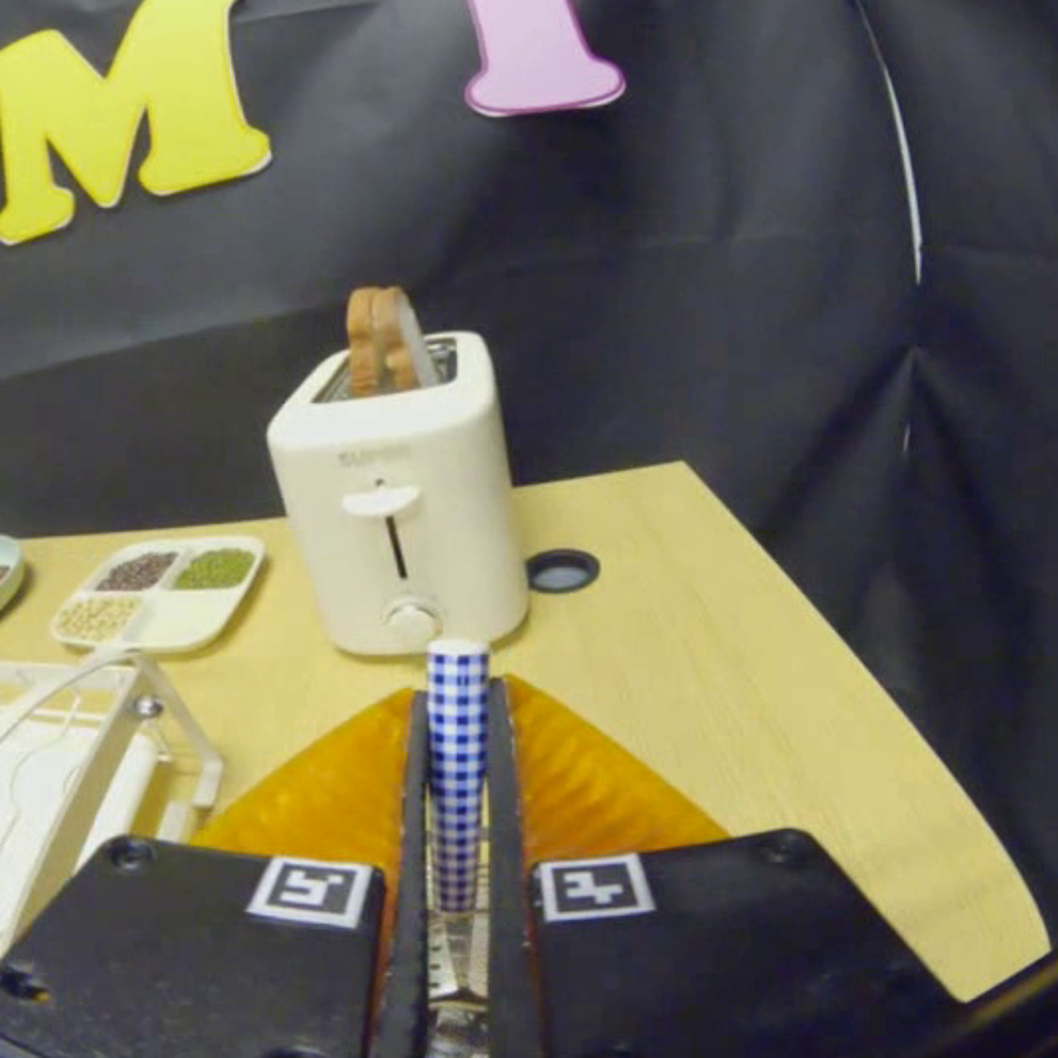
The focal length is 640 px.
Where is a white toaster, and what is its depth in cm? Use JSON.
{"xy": [394, 475], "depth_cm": 30.7}
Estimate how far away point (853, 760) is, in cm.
21.3
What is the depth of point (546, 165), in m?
0.582
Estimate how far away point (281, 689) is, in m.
0.348
